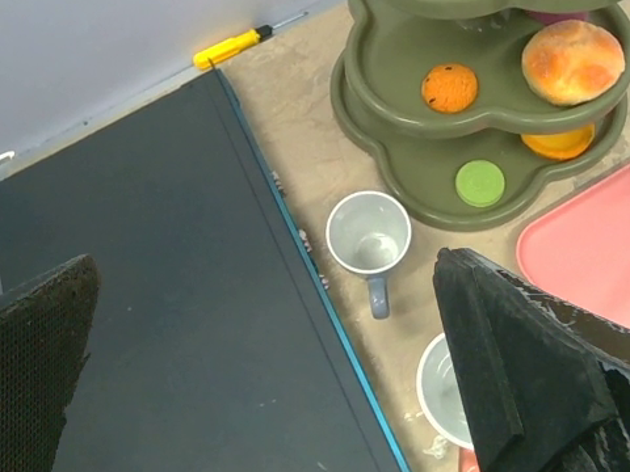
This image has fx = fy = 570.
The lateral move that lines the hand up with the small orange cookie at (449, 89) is 4.6 inches to the right.
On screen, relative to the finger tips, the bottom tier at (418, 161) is higher.
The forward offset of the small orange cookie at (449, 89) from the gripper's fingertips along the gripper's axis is 9.7 inches.
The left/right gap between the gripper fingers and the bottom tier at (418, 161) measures 4.7 inches to the right.
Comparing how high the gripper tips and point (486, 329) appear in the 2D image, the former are higher.
